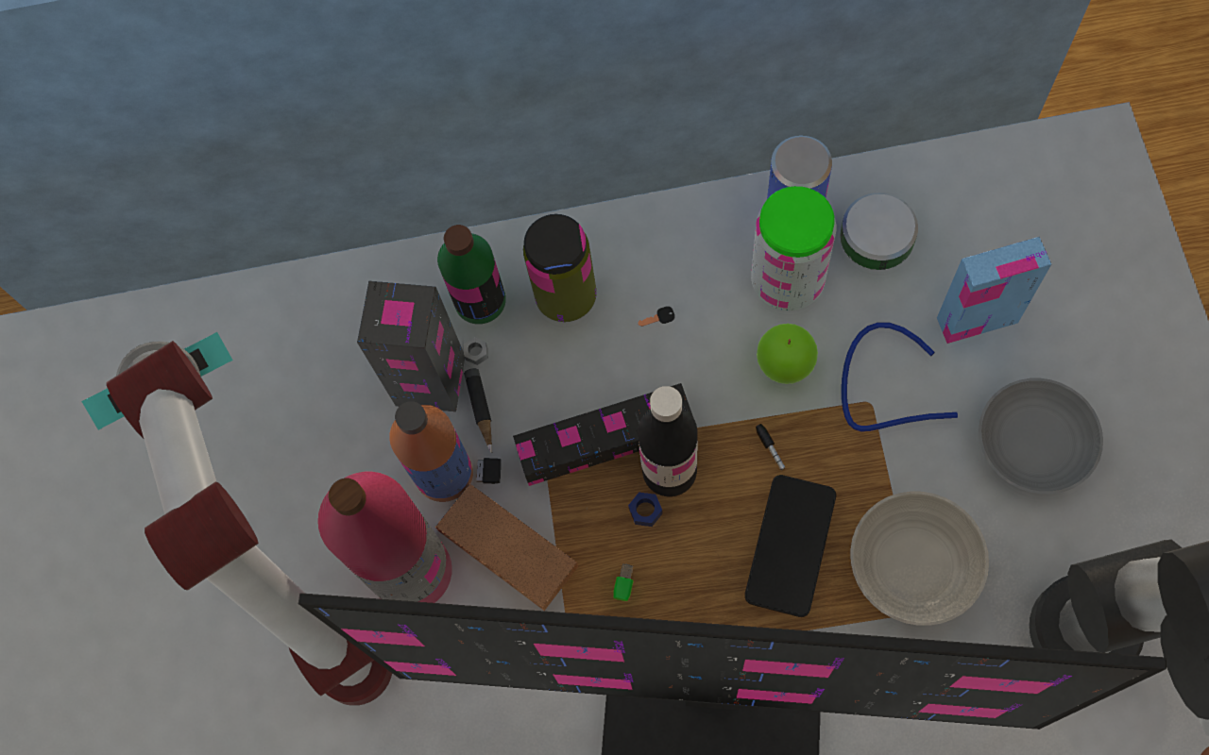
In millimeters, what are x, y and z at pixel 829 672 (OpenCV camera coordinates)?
(175, 230, 1093)

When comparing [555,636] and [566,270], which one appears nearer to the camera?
[555,636]

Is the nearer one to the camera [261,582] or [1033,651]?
[1033,651]

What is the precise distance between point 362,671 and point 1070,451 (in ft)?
2.58

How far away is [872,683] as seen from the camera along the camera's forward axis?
3.704ft

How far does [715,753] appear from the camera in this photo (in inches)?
56.09

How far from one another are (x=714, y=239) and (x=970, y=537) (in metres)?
0.45

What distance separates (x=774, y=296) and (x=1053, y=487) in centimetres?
36.2

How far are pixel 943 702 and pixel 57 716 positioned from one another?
91.9 centimetres

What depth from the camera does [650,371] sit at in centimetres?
158.3

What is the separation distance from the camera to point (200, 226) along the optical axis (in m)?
1.87

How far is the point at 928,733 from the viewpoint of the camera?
142.9 centimetres

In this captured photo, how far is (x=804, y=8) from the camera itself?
5.421 feet

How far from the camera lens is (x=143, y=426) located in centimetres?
114.5

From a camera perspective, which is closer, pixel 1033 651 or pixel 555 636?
pixel 1033 651

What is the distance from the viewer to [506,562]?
1.50m

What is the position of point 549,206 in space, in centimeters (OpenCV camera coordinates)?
(-7.9, -24.4, 199.6)
